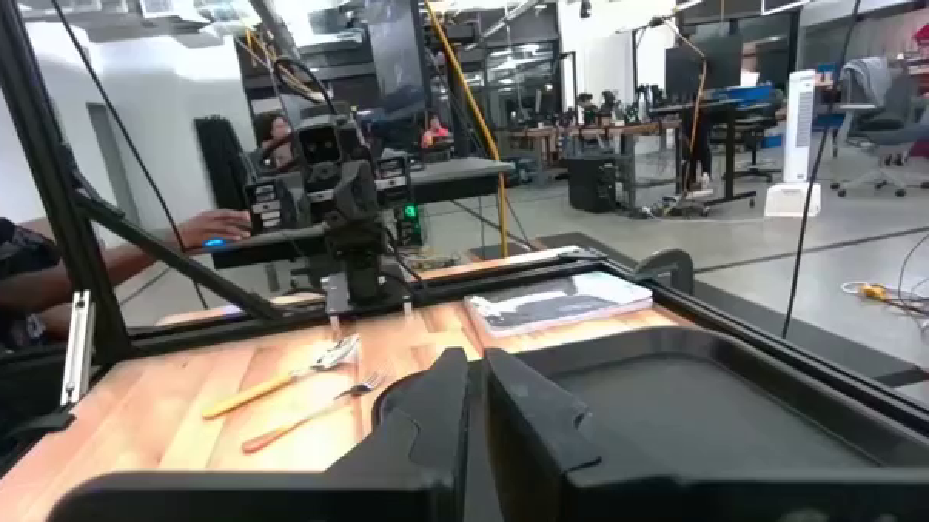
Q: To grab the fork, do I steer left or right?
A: left
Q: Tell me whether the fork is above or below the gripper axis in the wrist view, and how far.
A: 0.247 m down
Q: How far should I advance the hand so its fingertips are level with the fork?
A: approximately 0.280 m
